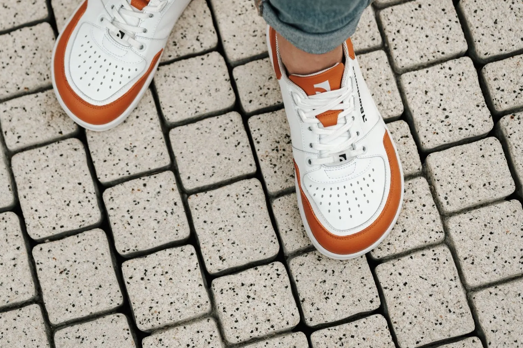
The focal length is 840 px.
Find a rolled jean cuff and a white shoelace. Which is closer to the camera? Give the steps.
Rolled jean cuff: pixel (300, 34), depth ≈ 73.3 cm
White shoelace: pixel (332, 133), depth ≈ 87.5 cm
Depths: 73.3 < 87.5
Closer: rolled jean cuff
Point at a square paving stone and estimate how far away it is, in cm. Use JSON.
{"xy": [425, 297], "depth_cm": 89.0}
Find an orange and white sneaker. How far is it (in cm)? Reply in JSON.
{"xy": [340, 157], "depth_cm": 88.3}
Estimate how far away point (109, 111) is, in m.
0.92
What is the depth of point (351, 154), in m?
0.88
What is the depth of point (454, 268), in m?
0.89
